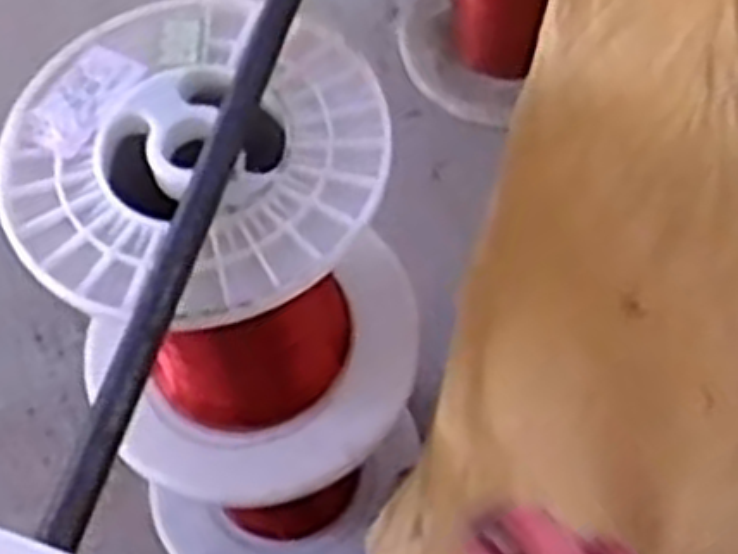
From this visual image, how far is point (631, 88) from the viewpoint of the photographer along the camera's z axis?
2.061 ft

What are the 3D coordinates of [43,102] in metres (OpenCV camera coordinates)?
(-0.173, -0.093, 0.639)

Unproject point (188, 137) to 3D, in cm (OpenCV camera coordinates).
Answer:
(-9.3, -7.3, 62.5)

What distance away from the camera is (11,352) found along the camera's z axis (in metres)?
1.05

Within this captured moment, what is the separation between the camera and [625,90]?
0.63m

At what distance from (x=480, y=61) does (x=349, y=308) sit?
41.9cm

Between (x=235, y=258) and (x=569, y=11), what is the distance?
22.0 cm

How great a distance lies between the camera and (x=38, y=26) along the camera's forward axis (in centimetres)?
120.1

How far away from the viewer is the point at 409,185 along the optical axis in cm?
110.8

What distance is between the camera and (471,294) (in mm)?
722

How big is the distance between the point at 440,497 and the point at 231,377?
156 millimetres

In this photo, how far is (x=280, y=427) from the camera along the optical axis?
2.530 ft

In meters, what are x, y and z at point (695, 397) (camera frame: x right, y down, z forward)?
(0.181, 0.065, 0.689)

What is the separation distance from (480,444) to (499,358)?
0.197 ft

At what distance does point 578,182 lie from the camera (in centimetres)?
66.2

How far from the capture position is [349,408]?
30.17 inches

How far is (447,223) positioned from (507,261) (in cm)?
40.3
